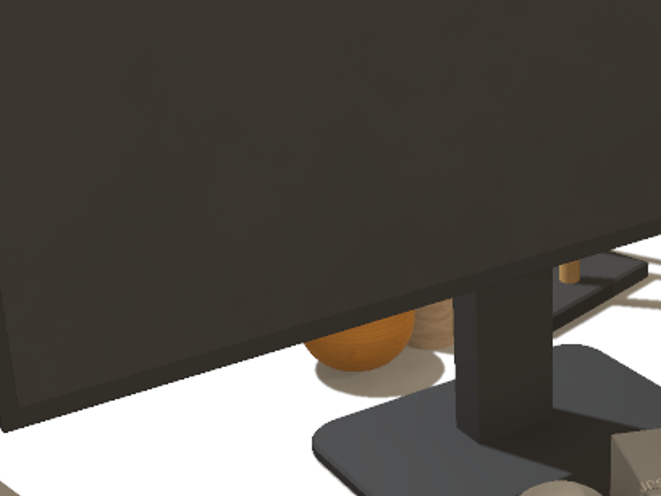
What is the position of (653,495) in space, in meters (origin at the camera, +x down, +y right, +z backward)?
(0.119, 0.155, -0.700)

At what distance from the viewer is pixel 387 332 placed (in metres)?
0.961

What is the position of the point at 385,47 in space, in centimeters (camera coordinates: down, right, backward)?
(-10.2, 2.8, -74.6)

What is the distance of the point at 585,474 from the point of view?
84.3 cm

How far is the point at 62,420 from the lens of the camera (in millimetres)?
960

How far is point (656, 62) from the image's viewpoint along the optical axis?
0.839m

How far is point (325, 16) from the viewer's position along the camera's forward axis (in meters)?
0.723

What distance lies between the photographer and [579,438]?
0.880 m

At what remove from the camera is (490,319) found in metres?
0.853

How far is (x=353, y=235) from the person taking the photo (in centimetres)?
77.4

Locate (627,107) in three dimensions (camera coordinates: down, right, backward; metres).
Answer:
(-0.081, 0.172, -0.840)

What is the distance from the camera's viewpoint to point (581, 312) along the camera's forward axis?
105.0cm
